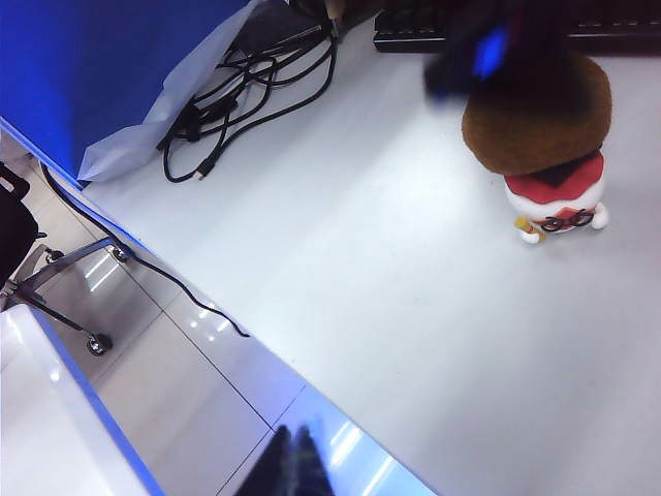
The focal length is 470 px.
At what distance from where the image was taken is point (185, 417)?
1280 mm

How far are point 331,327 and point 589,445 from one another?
0.163m

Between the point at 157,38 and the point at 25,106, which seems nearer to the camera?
the point at 25,106

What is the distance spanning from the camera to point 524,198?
0.270m

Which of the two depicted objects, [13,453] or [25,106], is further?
[25,106]

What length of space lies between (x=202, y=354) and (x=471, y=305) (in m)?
1.217

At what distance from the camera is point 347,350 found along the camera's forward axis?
0.307 m

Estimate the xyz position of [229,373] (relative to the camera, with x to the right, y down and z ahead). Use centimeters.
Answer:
(-29.5, 35.1, 130.1)

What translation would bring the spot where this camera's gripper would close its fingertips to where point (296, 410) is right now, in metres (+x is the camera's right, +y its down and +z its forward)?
(-0.088, 0.366, 1.062)

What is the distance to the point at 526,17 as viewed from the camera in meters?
0.179

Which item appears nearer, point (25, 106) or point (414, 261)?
point (414, 261)

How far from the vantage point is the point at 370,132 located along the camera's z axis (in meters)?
0.424

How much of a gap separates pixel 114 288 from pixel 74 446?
150.6 cm

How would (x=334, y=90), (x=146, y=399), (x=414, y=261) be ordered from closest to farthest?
(x=414, y=261) → (x=334, y=90) → (x=146, y=399)

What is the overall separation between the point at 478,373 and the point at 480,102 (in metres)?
0.148

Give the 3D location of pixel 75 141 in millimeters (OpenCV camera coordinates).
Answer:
(-298, -121, 541)

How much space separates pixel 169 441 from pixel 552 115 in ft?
4.285

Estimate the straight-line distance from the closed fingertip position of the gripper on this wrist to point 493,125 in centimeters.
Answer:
19.4

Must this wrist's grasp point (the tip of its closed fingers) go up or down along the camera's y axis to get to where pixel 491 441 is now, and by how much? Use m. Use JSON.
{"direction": "down", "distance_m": 0.064}

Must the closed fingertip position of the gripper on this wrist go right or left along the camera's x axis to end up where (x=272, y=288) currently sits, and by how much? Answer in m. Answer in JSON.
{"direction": "left", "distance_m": 0.041}

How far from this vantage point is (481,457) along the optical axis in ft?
0.795

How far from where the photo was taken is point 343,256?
35.4 centimetres

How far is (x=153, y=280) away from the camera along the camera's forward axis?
165.7 cm

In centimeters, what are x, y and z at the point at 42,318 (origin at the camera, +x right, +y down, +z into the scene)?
(-29.1, 7.2, 46.8)

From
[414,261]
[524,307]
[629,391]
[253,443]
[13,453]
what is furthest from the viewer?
[253,443]

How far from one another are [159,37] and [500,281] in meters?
0.486

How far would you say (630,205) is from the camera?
0.942 ft
